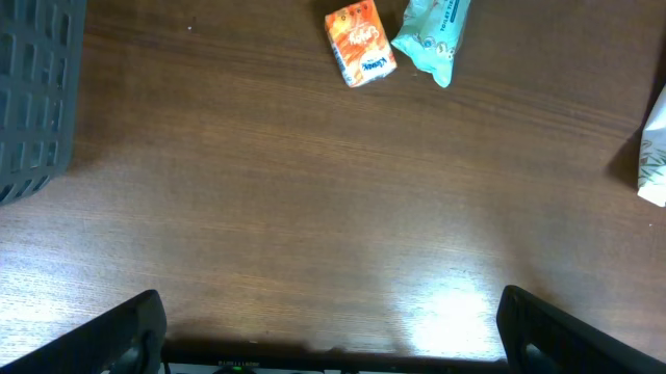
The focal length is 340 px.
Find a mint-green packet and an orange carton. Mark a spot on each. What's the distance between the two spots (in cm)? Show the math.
Mint-green packet: at (429, 37), depth ≈ 33.8 cm
Orange carton: at (355, 30), depth ≈ 34.1 cm
Difference in the image plane ≈ 7.5 cm
Depth difference = 34.1 - 33.8 = 0.3 cm
Total distance = sqrt(difference in the image plane^2 + depth difference^2) = sqrt(7.5^2 + 0.3^2) = 7.5 cm
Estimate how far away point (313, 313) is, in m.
0.402
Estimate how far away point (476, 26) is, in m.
0.389
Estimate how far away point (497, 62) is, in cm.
39.8
